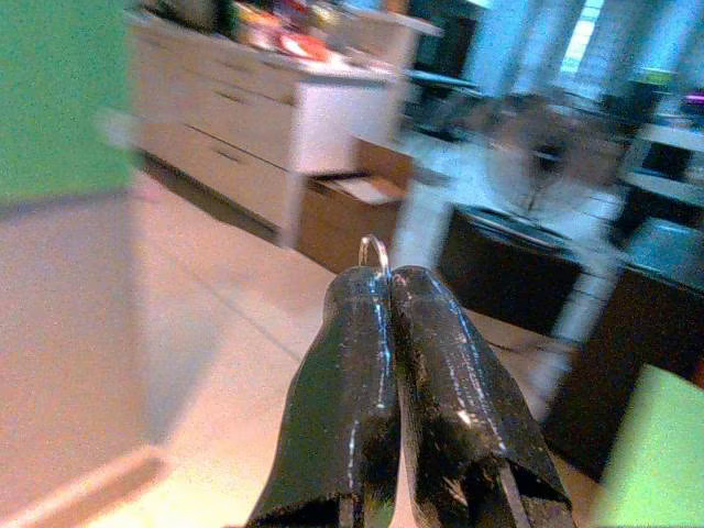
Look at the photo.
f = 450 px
Which one's nearer, pixel <57, 260> or pixel <153, 472>?
Pixel <57, 260>

How far does pixel <639, 263> sit from pixel <408, 275>? Round it.
94 centimetres

Camera distance of pixel <639, 263>? Round it.
86 centimetres

So how far is pixel <153, 472> from pixel <61, 279>? Round it.
45 centimetres

What is the distance between the camera and pixel <408, 275>? Round it.
9 centimetres

Can you measure pixel <675, 481> to pixel <57, 260>? Round it.
72 centimetres

I'm trying to figure out if pixel <675, 481> or pixel <35, 268> is closer to the camera. Which?
Pixel <675, 481>

